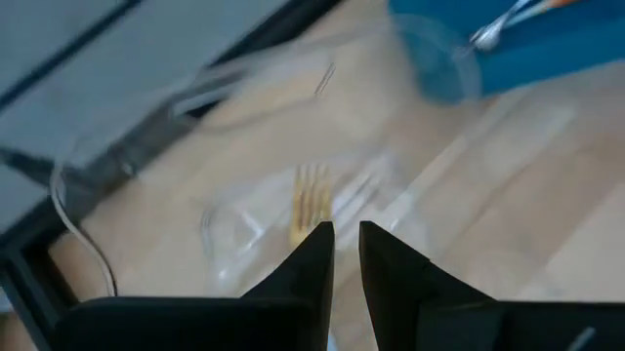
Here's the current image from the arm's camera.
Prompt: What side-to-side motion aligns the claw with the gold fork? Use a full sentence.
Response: The off-center distance of the gold fork from the gripper centerline is 1.4 cm to the left.

